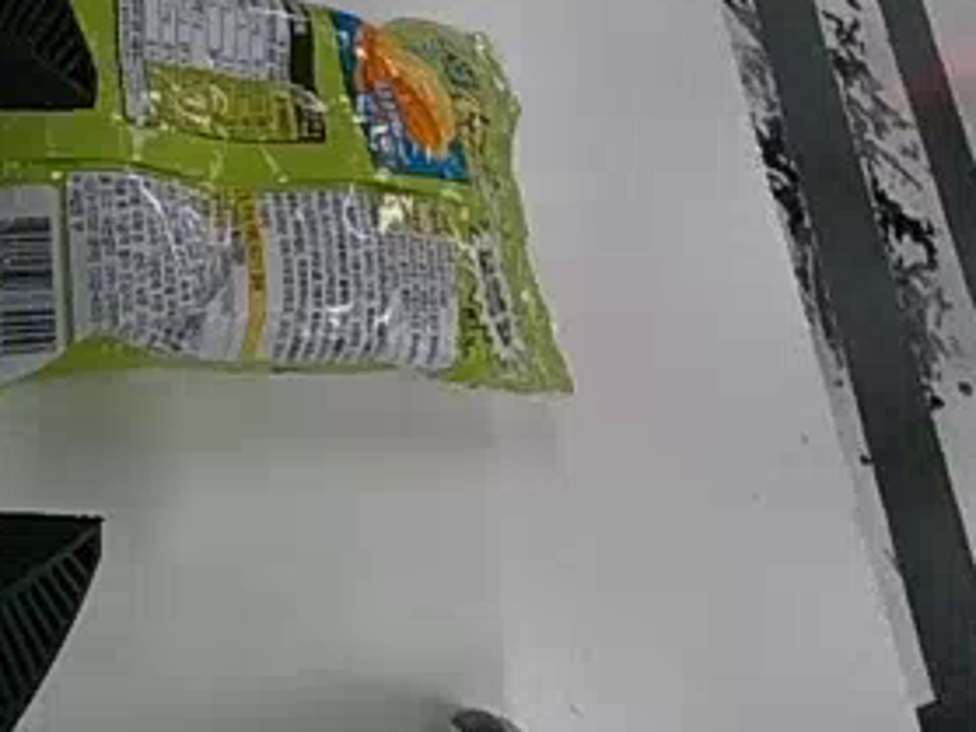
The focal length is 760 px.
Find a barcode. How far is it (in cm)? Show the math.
Pixel: (19, 236)
Endpoints: (22, 218), (22, 355)
Size in the image = 355 - 218 = 137 px
Real size ~ 3.6 cm
Distance from the camera = focal length * real size / size in the image = 760 * 3.6 / 137 = 20.0 cm
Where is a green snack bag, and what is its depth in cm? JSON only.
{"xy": [257, 218], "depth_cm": 22.7}
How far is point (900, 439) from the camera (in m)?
1.825
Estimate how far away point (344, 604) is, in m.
0.260
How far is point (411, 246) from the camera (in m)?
0.253
